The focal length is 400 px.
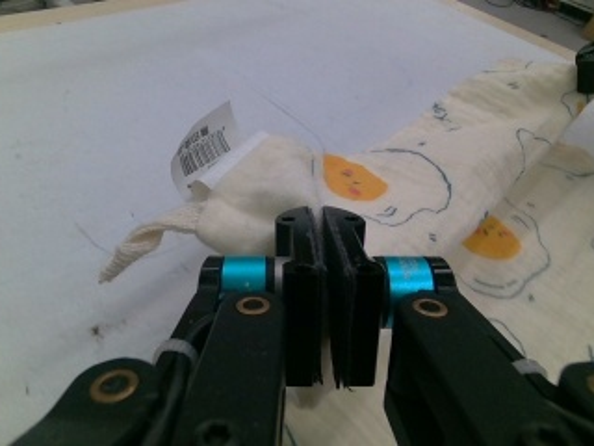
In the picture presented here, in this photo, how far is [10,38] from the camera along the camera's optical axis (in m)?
0.27

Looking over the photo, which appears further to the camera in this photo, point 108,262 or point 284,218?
point 108,262

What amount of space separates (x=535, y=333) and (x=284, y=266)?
149 mm

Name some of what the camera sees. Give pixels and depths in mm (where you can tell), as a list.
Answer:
- cloth (461, 177): 196 mm
- barcode label (203, 151)

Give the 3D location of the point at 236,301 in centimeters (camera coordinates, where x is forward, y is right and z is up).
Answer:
(7.0, -1.1, -1.4)

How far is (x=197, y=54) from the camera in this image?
29.2 cm

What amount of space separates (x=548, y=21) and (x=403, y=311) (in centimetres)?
331.3

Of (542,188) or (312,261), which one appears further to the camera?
(542,188)

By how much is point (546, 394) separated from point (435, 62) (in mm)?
353

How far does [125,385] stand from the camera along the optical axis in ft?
0.17

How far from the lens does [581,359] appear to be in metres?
0.18

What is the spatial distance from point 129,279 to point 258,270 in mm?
98

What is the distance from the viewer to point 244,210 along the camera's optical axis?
117 millimetres

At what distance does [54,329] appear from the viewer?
0.460 feet

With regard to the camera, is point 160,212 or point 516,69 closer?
point 160,212

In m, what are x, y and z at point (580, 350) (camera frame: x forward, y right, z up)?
(0.177, 0.120, -0.054)

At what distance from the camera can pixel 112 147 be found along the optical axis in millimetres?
210

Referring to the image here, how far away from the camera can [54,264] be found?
0.516ft
